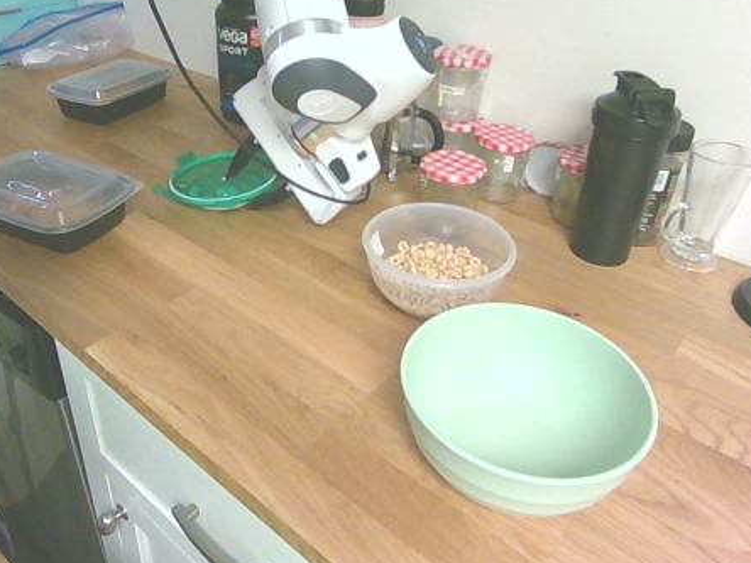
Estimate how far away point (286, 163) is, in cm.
82.4
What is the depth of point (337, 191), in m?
0.785
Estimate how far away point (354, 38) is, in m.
0.649
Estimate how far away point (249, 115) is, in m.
0.830
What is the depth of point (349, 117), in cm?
68.9
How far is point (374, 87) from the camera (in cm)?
67.4
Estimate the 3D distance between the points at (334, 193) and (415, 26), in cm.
21.7
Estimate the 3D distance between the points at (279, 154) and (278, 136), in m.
0.024
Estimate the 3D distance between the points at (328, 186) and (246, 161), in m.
0.133
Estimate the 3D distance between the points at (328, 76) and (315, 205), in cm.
22.5
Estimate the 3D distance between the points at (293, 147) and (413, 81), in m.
0.193
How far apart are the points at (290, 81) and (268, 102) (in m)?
0.176
